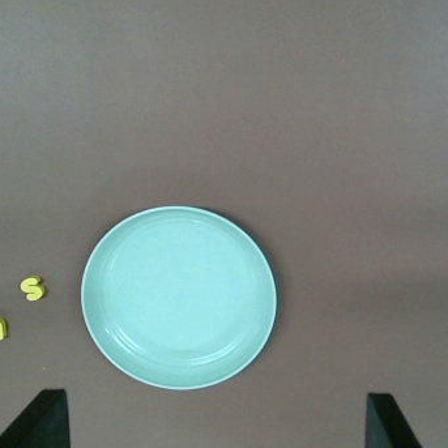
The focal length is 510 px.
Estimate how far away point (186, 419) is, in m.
0.57
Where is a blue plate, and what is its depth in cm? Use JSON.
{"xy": [178, 286], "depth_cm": 53.2}
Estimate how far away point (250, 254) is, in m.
0.51
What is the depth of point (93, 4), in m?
0.47
